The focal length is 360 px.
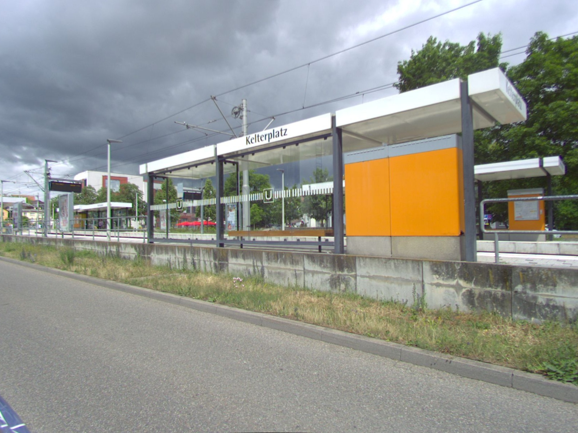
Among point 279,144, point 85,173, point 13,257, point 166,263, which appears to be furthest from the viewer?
point 85,173

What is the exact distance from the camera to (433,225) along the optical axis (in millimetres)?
5888

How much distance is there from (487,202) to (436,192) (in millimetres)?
730

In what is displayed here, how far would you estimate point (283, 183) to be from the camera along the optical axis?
73.5 ft

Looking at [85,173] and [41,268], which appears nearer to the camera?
[41,268]

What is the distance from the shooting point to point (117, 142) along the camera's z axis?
14354mm

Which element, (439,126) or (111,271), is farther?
(111,271)

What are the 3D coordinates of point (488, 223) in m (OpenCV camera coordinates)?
(2.87, 0.10, 5.32)

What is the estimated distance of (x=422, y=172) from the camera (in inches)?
237

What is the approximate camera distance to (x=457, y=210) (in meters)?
5.67

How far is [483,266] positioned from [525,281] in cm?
52

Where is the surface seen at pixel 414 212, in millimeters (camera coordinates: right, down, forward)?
(2080, -62, 6095)

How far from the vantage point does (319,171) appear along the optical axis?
48617 mm

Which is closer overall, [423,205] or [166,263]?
[423,205]

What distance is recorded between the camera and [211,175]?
1273cm

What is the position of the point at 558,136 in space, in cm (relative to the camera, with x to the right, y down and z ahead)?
(1487, -431, 2057)

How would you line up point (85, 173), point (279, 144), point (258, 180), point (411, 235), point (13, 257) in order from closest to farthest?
1. point (411, 235)
2. point (279, 144)
3. point (13, 257)
4. point (258, 180)
5. point (85, 173)

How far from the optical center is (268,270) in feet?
26.0

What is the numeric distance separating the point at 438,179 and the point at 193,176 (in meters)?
8.96

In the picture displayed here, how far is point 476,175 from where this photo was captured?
5438 millimetres

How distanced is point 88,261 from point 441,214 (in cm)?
1206

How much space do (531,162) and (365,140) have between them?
7.80m

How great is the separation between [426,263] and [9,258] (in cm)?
1631
